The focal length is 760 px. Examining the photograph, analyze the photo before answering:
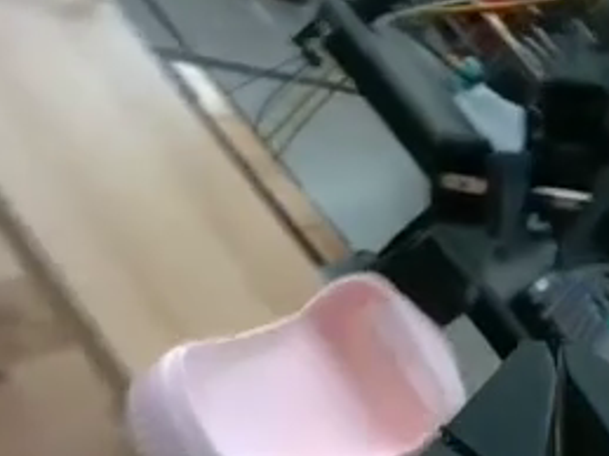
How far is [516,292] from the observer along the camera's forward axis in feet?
3.236

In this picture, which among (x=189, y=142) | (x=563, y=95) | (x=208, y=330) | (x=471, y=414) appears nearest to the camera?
(x=471, y=414)

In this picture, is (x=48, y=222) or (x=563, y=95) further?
(x=563, y=95)

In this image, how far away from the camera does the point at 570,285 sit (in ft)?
3.813

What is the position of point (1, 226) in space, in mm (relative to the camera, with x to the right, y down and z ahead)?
(-123, 0, 357)

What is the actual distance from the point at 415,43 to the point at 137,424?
3.720ft

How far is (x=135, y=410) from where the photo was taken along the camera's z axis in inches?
11.63

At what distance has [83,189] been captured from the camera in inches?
15.74

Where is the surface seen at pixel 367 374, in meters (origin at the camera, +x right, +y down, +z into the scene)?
(0.033, 0.076, 0.396)

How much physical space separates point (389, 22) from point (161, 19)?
2.296 meters

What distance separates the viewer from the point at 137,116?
489 mm

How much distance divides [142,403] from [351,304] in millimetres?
132

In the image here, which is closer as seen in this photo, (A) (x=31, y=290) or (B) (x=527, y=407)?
(B) (x=527, y=407)

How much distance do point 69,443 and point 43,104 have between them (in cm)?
19.8

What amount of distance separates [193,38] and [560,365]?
3.495 meters

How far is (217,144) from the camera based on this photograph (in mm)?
535

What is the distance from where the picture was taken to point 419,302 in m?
0.717

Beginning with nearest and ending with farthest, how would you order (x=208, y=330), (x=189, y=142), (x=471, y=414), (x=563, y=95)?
(x=471, y=414) < (x=208, y=330) < (x=563, y=95) < (x=189, y=142)

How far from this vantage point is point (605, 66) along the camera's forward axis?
0.437m

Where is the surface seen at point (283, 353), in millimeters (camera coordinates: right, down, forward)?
(-8, 59, 365)

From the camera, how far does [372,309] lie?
39.5 cm

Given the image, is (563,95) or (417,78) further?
(417,78)

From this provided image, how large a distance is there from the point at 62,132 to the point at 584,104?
0.289m
